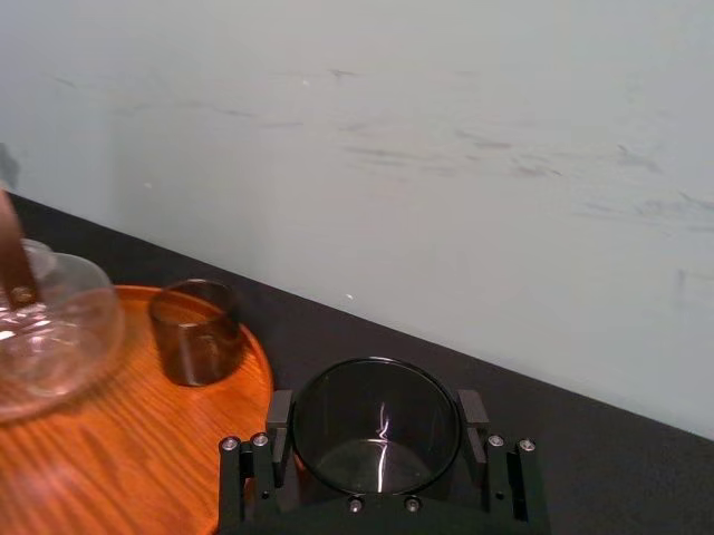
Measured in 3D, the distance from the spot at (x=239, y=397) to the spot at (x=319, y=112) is 0.252 metres.
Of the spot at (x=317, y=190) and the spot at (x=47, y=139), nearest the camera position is the spot at (x=317, y=190).
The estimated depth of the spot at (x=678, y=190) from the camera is 0.282 metres.
